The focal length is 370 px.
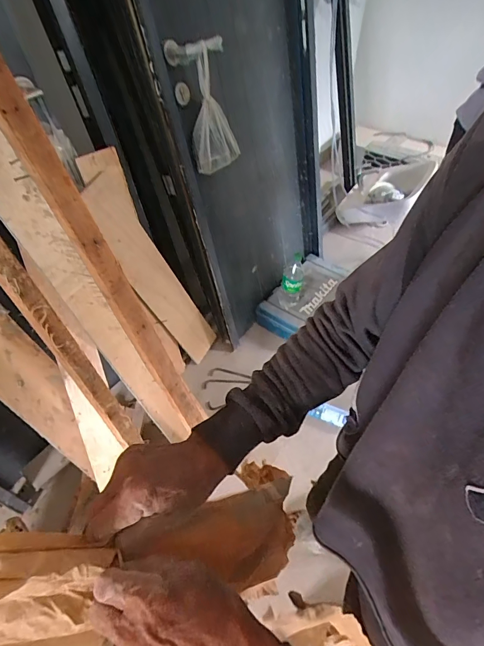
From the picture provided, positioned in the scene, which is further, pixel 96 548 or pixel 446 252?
pixel 96 548

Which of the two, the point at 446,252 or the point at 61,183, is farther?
the point at 61,183

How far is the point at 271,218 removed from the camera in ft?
4.737

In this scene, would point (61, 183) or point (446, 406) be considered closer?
point (446, 406)

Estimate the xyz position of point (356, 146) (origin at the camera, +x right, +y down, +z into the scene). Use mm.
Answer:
(593, -910, 1930)

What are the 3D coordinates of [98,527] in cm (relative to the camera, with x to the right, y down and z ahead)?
(-11.6, 16.5, 30.1)

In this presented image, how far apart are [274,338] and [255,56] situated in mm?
952

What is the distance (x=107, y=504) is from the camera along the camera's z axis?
1.027ft

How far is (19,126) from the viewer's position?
0.585 m

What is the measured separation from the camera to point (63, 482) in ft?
3.902

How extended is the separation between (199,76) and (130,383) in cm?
81.2

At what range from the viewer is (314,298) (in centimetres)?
153.2

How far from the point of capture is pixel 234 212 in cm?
129.5

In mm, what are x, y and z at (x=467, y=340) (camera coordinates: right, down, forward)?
(132, 10, 219)

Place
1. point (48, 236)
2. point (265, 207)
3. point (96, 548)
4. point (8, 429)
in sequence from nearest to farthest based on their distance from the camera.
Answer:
1. point (96, 548)
2. point (48, 236)
3. point (8, 429)
4. point (265, 207)

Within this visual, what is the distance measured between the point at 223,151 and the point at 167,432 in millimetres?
856

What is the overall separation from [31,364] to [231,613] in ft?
2.645

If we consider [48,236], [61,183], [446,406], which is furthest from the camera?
[48,236]

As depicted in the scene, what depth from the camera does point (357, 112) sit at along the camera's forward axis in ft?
6.053

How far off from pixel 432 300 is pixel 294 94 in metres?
1.170

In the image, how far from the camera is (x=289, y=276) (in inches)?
56.81

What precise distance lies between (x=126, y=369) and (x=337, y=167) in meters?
1.591

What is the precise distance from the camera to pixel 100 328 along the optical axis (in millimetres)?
954
